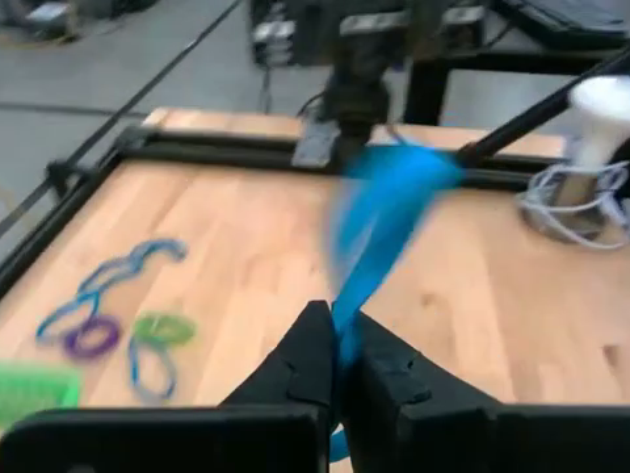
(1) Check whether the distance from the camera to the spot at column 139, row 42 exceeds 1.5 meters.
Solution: Yes.
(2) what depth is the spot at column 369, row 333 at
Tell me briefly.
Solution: The camera is 0.08 meters from the spot at column 369, row 333.
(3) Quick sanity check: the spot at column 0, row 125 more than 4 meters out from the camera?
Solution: No.
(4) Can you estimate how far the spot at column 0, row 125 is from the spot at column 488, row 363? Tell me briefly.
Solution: Looks like 3.06 meters.
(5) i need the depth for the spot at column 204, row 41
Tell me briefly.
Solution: That's 3.57 meters.
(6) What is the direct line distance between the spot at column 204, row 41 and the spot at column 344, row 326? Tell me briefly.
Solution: I get 3.98 meters.
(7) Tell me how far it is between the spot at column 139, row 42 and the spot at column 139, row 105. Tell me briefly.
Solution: 1.21 meters or so.
